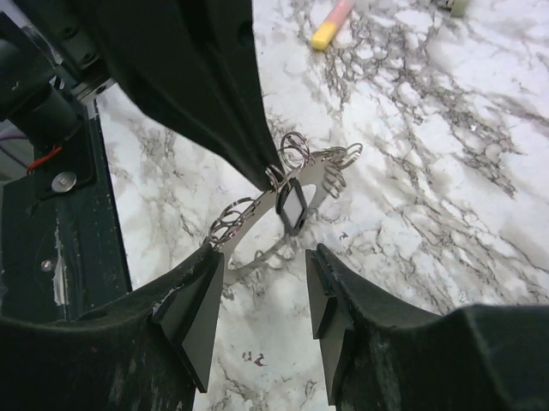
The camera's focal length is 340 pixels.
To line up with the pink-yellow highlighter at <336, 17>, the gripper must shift right.
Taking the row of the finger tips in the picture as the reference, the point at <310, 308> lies below it.
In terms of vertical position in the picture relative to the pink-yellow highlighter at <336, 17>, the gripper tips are further down.
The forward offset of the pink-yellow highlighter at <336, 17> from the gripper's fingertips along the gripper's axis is 41.8 centimeters.
